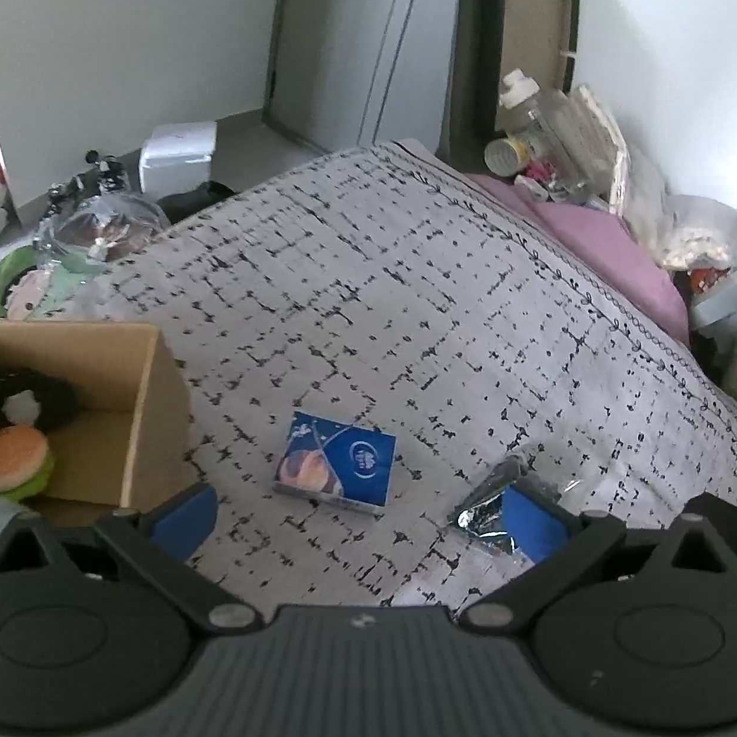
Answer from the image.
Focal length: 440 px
Query: For someone facing the lens head-on, which arm, right or left, could reach the black-and-white plush without crossing their body?
Result: right
Query: If I put my fingers on the left side of the blue tissue pack, from the camera's view, are they between the blue tissue pack and the plush burger?
Result: yes
Query: From the camera's viewpoint, on which side of the blue tissue pack is the black-and-white plush not located: right or left?
Result: right
